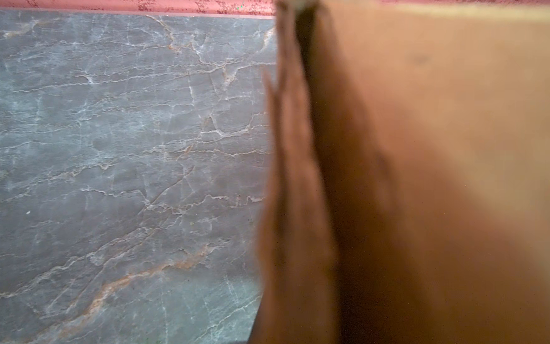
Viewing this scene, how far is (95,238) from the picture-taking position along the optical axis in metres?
0.169

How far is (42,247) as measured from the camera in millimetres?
167

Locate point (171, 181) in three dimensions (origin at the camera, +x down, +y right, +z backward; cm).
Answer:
(0.7, -8.8, -18.5)

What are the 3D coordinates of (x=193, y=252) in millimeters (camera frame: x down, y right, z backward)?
(58, -63, -166)

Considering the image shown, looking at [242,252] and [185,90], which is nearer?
[242,252]

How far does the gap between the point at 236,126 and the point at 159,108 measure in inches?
3.10

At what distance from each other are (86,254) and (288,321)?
159 millimetres

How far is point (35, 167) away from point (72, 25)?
6.44 inches

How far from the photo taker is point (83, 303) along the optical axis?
0.510 ft

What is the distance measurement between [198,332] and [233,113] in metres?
0.167

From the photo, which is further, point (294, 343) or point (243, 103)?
point (243, 103)

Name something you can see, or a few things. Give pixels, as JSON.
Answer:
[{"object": "blurred cardboard wall", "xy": [439, 143]}]

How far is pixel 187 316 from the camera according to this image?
153 mm

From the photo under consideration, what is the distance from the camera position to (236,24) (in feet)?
0.812

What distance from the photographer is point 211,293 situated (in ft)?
0.517

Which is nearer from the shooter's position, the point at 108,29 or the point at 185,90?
the point at 185,90

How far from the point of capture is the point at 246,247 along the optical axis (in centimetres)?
16.8

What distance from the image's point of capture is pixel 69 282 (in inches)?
6.28
